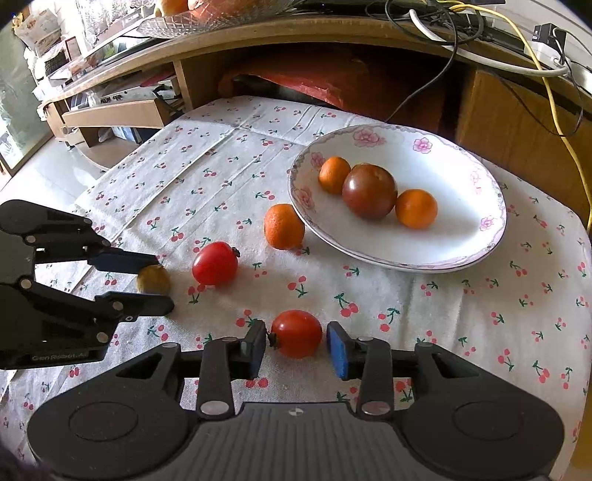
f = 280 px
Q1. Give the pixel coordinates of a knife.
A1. not in this picture

Q2. Locate a dark tomato and estimate the distance from the camera (inches).
A2. (370, 191), 7 inches

Q3. From where this photo was taken, how far away is the small red tomato @ (296, 334)?
A3. roughly 6 inches

